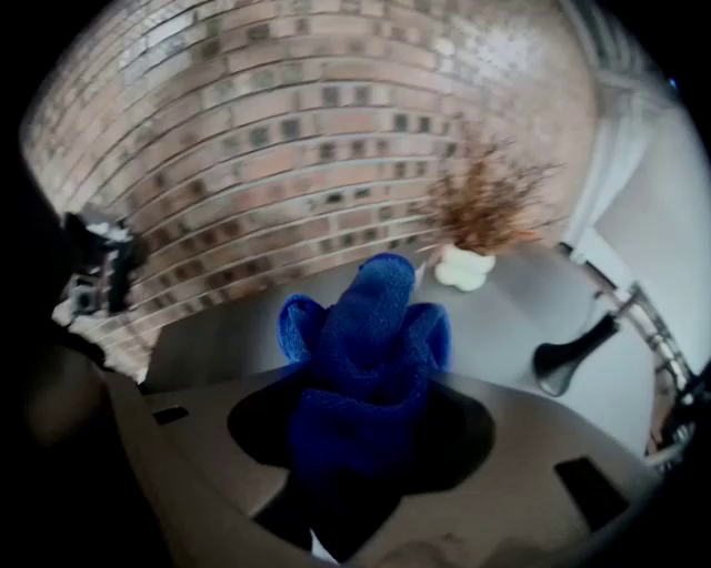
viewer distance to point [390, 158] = 38 centimeters.
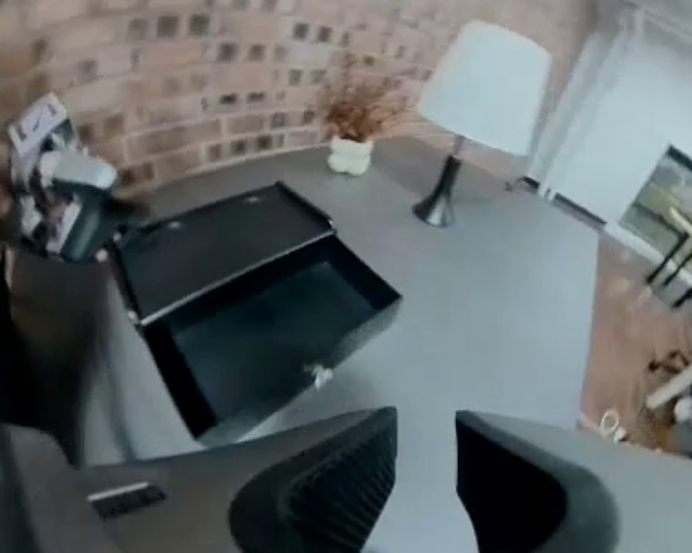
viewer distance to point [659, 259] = 194 centimeters.
